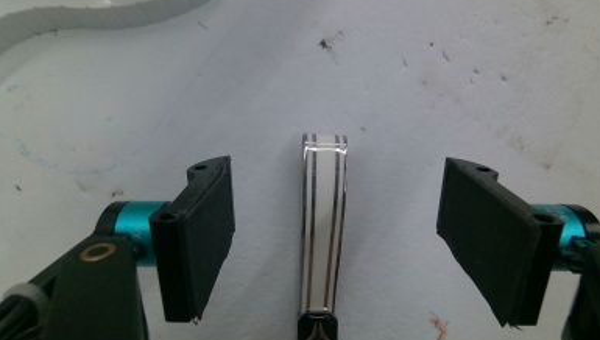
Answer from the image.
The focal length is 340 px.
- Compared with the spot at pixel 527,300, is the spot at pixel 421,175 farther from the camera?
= Yes.
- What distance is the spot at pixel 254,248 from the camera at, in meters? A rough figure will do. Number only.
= 0.15
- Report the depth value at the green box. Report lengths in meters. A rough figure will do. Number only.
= No green box visible.
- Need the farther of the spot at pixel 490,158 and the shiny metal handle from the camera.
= spot at pixel 490,158
